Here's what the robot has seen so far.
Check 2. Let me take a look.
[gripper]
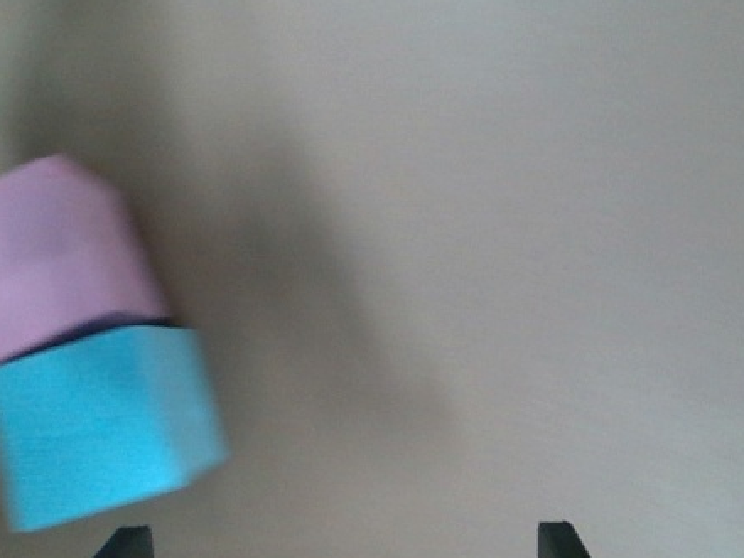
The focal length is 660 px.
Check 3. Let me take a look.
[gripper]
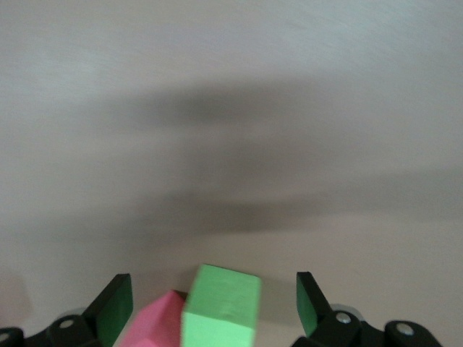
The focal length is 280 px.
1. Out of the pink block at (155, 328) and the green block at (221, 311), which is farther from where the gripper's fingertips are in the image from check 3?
The pink block
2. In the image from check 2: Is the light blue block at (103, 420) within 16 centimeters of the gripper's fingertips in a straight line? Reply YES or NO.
YES
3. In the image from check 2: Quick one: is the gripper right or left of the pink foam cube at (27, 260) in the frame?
Right
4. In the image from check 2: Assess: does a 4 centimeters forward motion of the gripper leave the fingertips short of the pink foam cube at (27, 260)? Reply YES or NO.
YES
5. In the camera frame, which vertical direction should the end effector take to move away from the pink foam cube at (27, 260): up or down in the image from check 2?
Down
